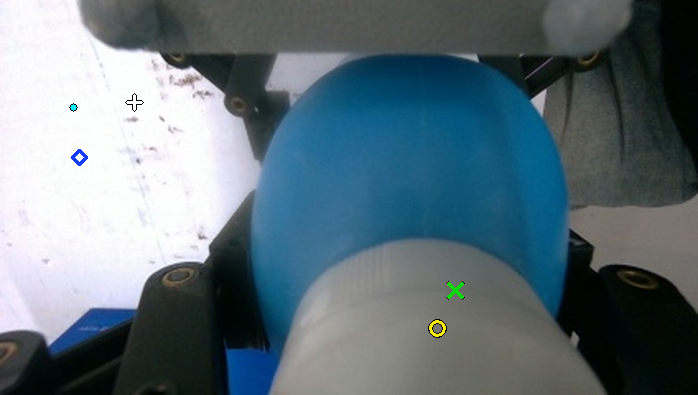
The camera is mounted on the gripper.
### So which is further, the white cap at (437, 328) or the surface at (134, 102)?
That's the surface at (134, 102).

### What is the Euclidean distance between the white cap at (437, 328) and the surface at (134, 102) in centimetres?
It comes to 27.4 centimetres.

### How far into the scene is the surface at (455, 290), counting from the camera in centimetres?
I'd say 5.8 centimetres.

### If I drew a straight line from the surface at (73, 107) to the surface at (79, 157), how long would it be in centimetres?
Just about 3.9 centimetres.

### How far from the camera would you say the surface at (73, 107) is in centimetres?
25.8 centimetres from the camera.

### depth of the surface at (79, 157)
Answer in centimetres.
I'd say 27.4 centimetres.

